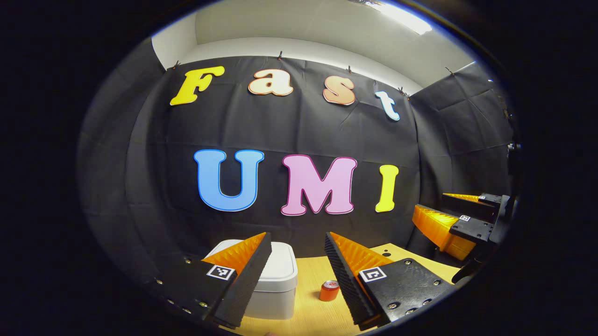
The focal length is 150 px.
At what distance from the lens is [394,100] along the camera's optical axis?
0.773m

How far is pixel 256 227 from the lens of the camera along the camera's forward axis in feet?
2.192

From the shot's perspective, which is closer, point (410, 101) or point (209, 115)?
point (209, 115)

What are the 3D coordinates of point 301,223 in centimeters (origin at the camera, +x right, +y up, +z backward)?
(0.7, -28.4, -69.6)

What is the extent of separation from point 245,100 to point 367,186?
0.814 metres

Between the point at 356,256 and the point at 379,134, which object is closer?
the point at 356,256

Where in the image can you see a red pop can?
[330, 290]

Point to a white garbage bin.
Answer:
(280, 280)

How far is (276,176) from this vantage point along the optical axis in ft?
2.208

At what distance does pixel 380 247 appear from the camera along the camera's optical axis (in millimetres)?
754

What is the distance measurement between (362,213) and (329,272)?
0.397m

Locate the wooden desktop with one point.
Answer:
(313, 312)

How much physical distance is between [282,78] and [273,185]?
661mm

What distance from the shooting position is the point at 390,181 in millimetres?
751

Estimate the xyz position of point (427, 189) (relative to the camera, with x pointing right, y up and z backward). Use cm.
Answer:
(87.5, -13.1, -73.7)

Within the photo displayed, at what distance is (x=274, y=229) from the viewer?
2.239 ft

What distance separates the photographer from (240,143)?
63.9 cm

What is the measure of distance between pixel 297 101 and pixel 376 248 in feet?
3.584

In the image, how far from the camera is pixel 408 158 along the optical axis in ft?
2.549

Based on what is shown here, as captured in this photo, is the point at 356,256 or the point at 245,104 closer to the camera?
the point at 356,256
